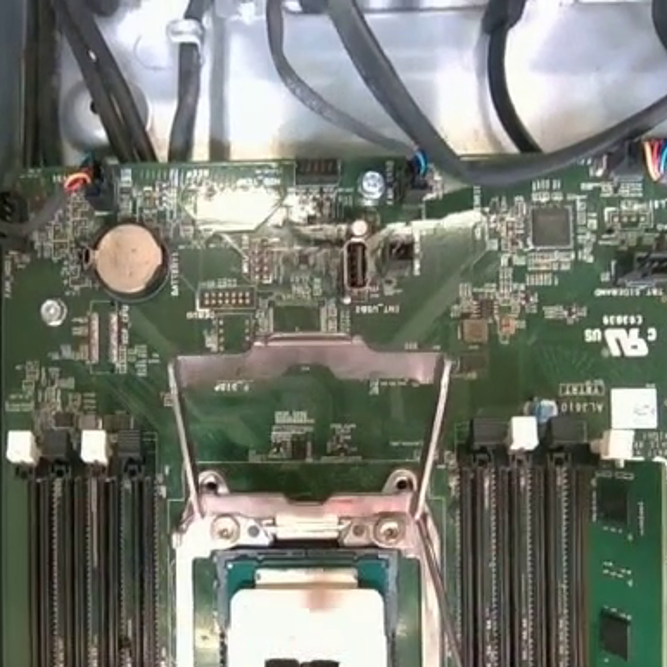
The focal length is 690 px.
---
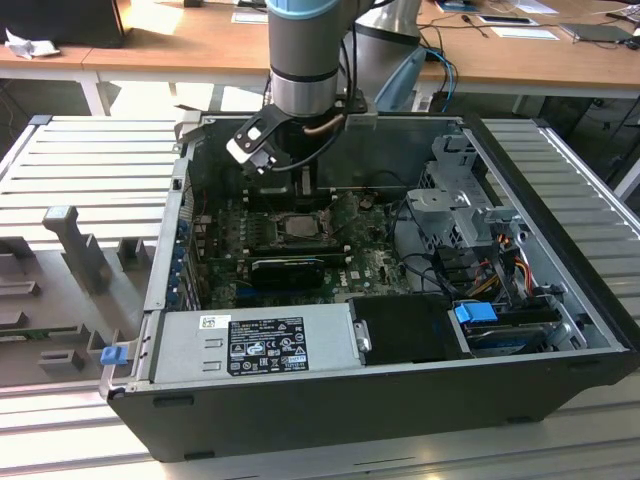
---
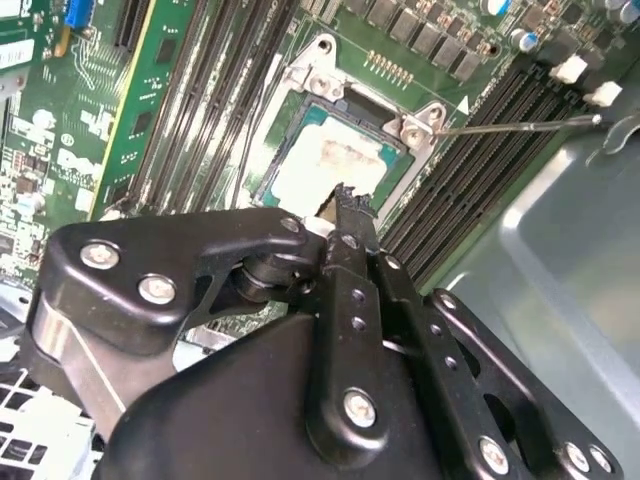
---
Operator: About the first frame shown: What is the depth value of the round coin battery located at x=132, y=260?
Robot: 197 mm.
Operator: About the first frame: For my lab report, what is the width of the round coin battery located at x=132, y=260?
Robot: 23 mm.
